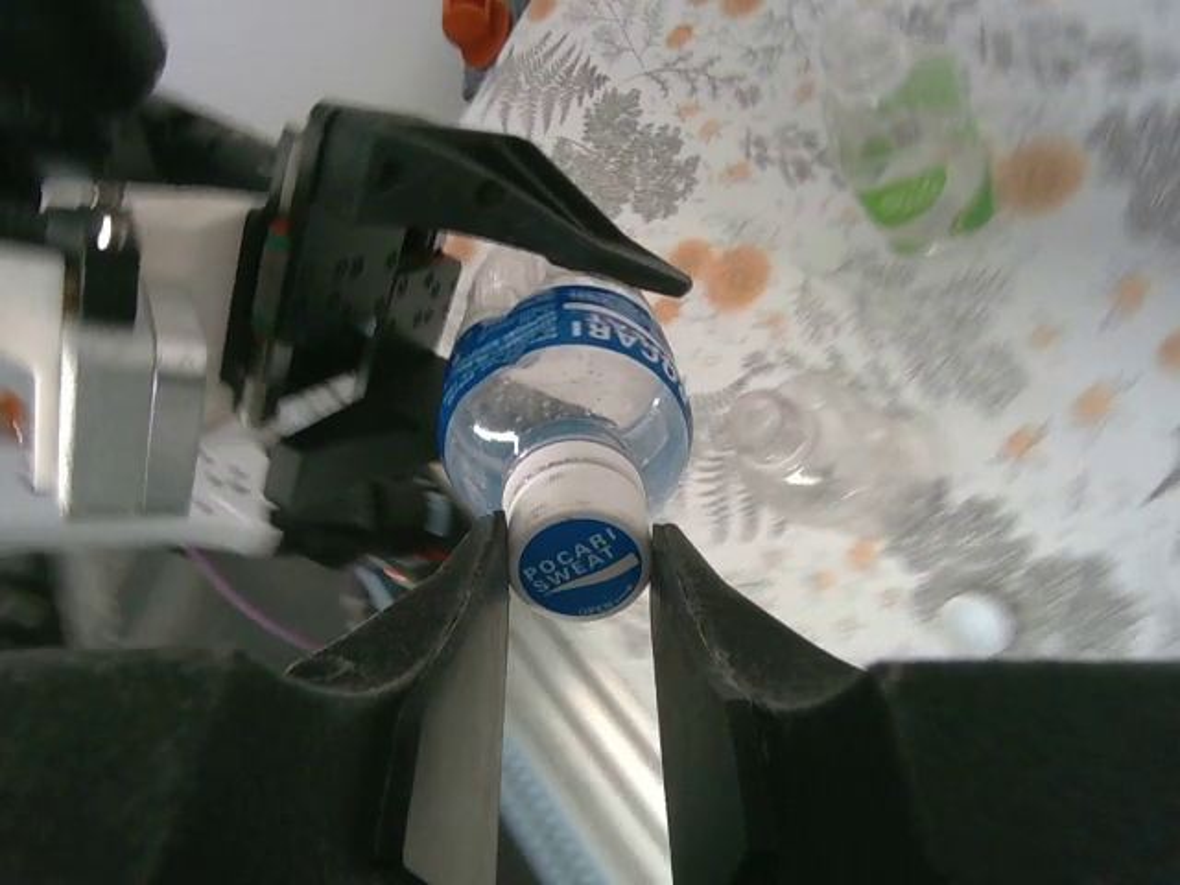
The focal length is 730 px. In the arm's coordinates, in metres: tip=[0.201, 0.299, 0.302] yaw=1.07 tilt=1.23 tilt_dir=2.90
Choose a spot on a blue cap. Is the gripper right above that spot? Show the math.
Blue cap: at (579, 559)
Where the gripper would land: (585, 532)
Error right in the picture: about 0.001 m
Error up in the picture: about -0.006 m
Picture right, in the arm's axes = (cos(yaw), sin(yaw)) = (cos(1.07), sin(1.07)) = (0.480, 0.877)
Picture up, in the arm's axes = (-sin(yaw), cos(yaw)) = (-0.877, 0.480)
Move = error right * picture right + error up * picture up = 0.001 * (0.480, 0.877) + (-0.006) * (-0.877, 0.480) = (0.006, -0.002) m
New position = tip + move = (0.201, 0.299) + (0.006, -0.002) = (0.207, 0.297) m
Distance to move = sqrt(0.006^2 + (-0.002)^2) = 0.006 m
Lined up (within 0.02 m)? 0.006 < 0.02, so yes
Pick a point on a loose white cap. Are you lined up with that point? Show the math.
Loose white cap: at (972, 624)
Where the gripper would land: (585, 532)
Error right in the picture: about 0.028 m
Error up in the picture: about -0.012 m
Picture right, in the arm's axes = (cos(yaw), sin(yaw)) = (cos(1.07), sin(1.07)) = (0.480, 0.877)
Picture up, in the arm's axes = (-sin(yaw), cos(yaw)) = (-0.877, 0.480)
Move = error right * picture right + error up * picture up = 0.028 * (0.480, 0.877) + (-0.012) * (-0.877, 0.480) = (0.024, 0.019) m
New position = tip + move = (0.201, 0.299) + (0.024, 0.019) = (0.225, 0.318) m
Distance to move = sqrt(0.024^2 + 0.019^2) = 0.031 m
Lined up (within 0.02 m)? 0.031 >= 0.02, so no
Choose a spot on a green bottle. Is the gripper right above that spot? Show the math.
Green bottle: at (913, 139)
Where the gripper would land: (585, 532)
Error right in the picture: about 0.048 m
Error up in the picture: about 0.186 m
Picture right, in the arm's axes = (cos(yaw), sin(yaw)) = (cos(1.07), sin(1.07)) = (0.480, 0.877)
Picture up, in the arm's axes = (-sin(yaw), cos(yaw)) = (-0.877, 0.480)
Move = error right * picture right + error up * picture up = 0.048 * (0.480, 0.877) + 0.186 * (-0.877, 0.480) = (-0.140, 0.131) m
New position = tip + move = (0.201, 0.299) + (-0.140, 0.131) = (0.061, 0.430) m
Distance to move = sqrt((-0.140)^2 + 0.131^2) = 0.192 m
Lined up (within 0.02 m)? 0.192 >= 0.02, so no
